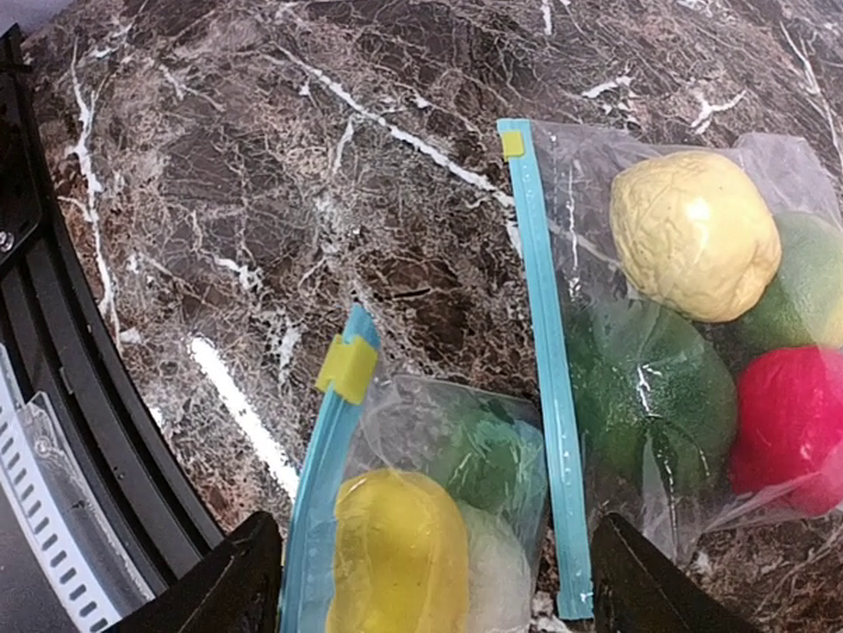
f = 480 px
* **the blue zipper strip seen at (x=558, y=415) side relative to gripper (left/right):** right
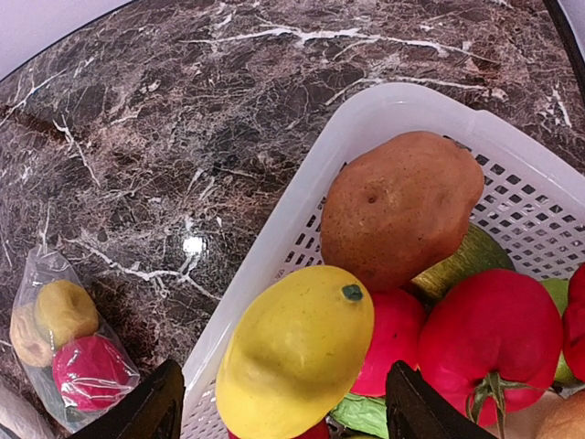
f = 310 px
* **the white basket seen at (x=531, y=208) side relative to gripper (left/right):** right
